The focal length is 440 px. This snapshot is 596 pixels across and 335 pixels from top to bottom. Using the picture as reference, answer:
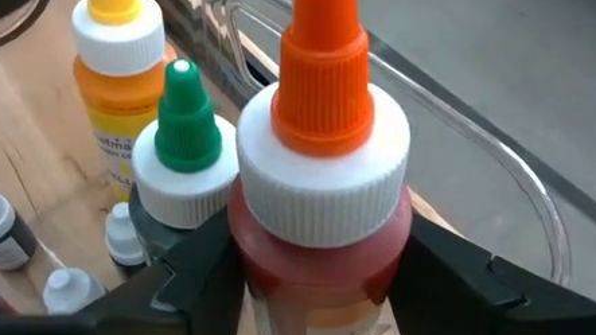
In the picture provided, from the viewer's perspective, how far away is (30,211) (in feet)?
0.631

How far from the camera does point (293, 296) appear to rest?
80mm

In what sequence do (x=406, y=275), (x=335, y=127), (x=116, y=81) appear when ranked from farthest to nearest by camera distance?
1. (x=116, y=81)
2. (x=406, y=275)
3. (x=335, y=127)

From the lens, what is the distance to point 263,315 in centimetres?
9.5

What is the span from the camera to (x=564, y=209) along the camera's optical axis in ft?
4.489

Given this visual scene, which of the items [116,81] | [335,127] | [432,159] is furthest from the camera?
[432,159]

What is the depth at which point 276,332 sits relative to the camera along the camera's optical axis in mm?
95

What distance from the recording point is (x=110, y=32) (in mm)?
125

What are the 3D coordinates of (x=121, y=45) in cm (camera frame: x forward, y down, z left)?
(12.6, -3.6, 5.2)

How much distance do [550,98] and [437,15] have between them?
22.42 inches

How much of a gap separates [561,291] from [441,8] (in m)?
2.072

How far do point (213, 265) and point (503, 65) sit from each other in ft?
6.242

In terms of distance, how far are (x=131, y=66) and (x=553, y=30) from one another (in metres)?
2.221

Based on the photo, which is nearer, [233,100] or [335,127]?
[335,127]

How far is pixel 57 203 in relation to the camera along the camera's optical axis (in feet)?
0.646

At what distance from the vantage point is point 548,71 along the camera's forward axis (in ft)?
5.741

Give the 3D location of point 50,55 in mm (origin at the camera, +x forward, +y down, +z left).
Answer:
(251, -67, 148)

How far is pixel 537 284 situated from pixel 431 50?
5.905 feet

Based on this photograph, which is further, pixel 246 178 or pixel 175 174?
pixel 175 174

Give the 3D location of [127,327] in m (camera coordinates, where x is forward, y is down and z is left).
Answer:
(0.041, 0.015, 0.016)

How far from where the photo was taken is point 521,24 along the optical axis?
192.6cm

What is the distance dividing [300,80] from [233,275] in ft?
0.146

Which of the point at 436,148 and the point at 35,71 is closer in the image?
the point at 35,71
